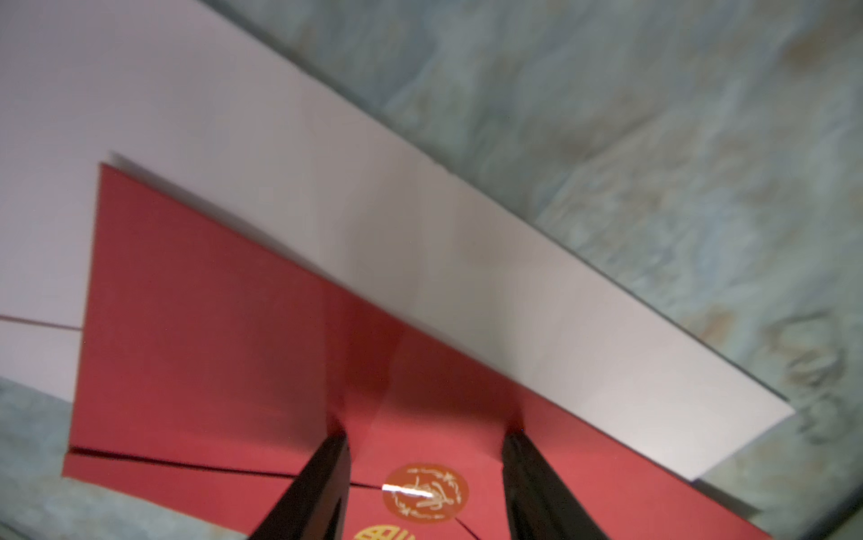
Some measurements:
Q1. Is the TCP nearer the red envelope at 232,353 or the paper at 142,83?
A1. The red envelope.

